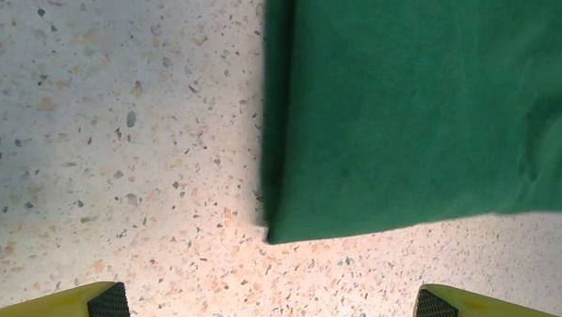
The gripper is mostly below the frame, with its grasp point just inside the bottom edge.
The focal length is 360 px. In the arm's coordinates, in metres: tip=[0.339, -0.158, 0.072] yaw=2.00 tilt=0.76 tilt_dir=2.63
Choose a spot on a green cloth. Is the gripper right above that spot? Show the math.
Green cloth: at (414, 57)
Where the gripper would land: (174, 249)
Error right in the picture ≈ 0.140 m
Error up in the picture ≈ 0.092 m
Picture right, in the arm's axes = (cos(yaw), sin(yaw)) = (cos(2.00), sin(2.00)) = (-0.416, 0.909)
Picture up, in the arm's axes = (-sin(yaw), cos(yaw)) = (-0.909, -0.416)
Move = error right × picture right + error up × picture up = 0.140 × (-0.416, 0.909) + 0.092 × (-0.909, -0.416) = (-0.142, 0.089) m
New position = tip + move = (0.339, -0.158) + (-0.142, 0.089) = (0.197, -0.069) m
Length of the move = √((-0.142)² + 0.089²) = 0.168 m
Lined up (within 0.02 m)? 0.168 ≥ 0.02, so no
